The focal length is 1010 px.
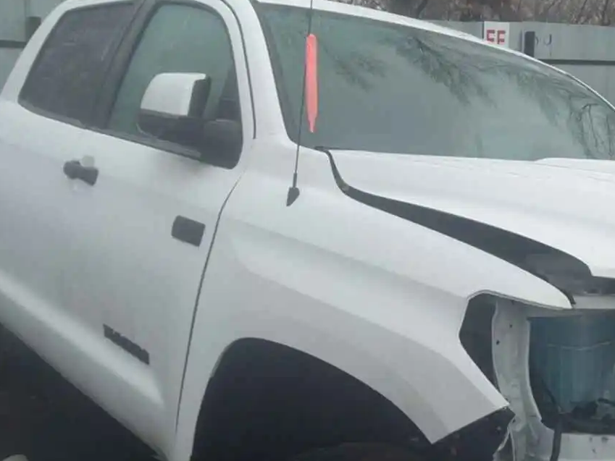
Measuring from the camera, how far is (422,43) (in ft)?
11.6

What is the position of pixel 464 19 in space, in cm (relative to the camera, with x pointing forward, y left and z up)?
(1377, -214, 286)

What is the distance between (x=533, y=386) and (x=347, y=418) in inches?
20.8

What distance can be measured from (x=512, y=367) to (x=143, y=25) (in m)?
2.25

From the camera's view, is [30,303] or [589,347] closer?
[589,347]

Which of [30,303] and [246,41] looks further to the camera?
[30,303]

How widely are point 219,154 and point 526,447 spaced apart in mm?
1300

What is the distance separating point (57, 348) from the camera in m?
3.62

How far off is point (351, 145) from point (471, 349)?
0.98 m

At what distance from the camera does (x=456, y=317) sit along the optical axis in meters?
2.03

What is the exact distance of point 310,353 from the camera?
2.34 metres

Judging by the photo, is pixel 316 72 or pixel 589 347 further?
pixel 316 72

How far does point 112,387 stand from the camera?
10.6 ft

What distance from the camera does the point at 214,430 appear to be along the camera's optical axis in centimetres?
268

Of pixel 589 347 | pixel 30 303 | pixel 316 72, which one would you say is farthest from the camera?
pixel 30 303

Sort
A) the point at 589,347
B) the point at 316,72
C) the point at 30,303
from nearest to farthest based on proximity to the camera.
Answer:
1. the point at 589,347
2. the point at 316,72
3. the point at 30,303

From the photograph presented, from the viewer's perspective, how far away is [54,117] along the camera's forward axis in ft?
13.2

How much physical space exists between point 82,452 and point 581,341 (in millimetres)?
3061

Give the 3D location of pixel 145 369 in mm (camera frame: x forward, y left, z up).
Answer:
(3039, 482, -418)

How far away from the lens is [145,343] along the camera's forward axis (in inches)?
120

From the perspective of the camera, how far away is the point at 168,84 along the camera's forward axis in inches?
110

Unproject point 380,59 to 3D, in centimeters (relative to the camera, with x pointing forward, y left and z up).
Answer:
(330, -24, 55)

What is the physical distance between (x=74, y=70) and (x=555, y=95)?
1.88 metres
